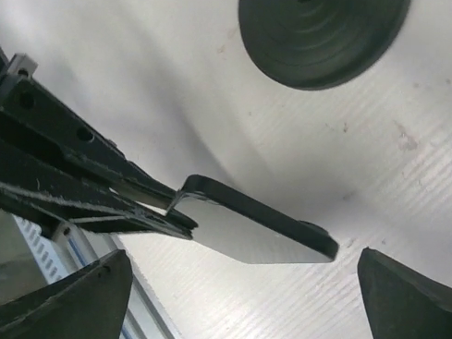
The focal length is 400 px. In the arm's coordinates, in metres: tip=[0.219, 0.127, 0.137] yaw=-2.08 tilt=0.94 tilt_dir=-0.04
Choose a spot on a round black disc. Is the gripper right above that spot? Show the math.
Round black disc: pixel (318, 30)
Spot straight below the gripper: (286, 246)
Gap right in the image: about -0.017 m, ignoring height (the point only appears right of the landing spot because of the viewpoint)
Gap up in the image: about 0.121 m
Image right, in the arm's axes = (cos(yaw), sin(yaw)) = (cos(-2.08), sin(-2.08)) = (-0.487, -0.873)
Image up, in the arm's axes = (-sin(yaw), cos(yaw)) = (0.873, -0.487)
Move = gap right * image right + gap up * image up = -0.017 * (-0.487, -0.873) + 0.121 * (0.873, -0.487) = (0.114, -0.044) m
New position = tip + move = (0.219, 0.127) + (0.114, -0.044) = (0.333, 0.083) m
Length of the move = sqrt(0.114^2 + (-0.044)^2) = 0.122 m
Lined up (within 0.02 m)? 0.122 >= 0.02, so no
